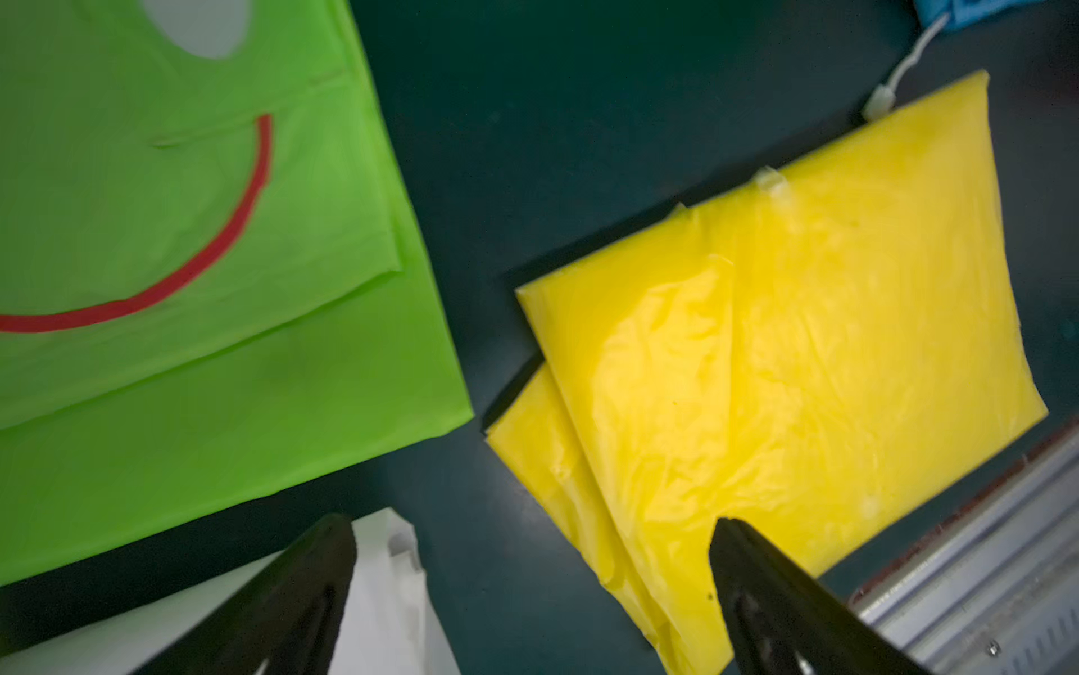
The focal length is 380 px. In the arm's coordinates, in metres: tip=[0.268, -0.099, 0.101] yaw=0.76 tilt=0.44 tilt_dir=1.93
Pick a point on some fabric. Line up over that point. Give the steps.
Fabric: at (784, 373)
Spot straight below the gripper: (503, 431)
Gap right in the picture ≈ 0.136 m
Gap up in the picture ≈ 0.024 m
Picture right, in the arm's axes = (cos(yaw), sin(yaw)) = (cos(0.76), sin(0.76)) = (0.725, 0.689)
Picture up, in the arm's axes = (-sin(yaw), cos(yaw)) = (-0.689, 0.725)
Move = gap right × picture right + gap up × picture up = 0.136 × (0.725, 0.689) + 0.024 × (-0.689, 0.725) = (0.082, 0.111) m
Goal = tip + move = (0.268, -0.099) + (0.082, 0.111) = (0.350, 0.012) m
Length of the move = √(0.082² + 0.111²) = 0.138 m
Lined up before moving (within 0.02 m)? 0.138 ≥ 0.02, so no
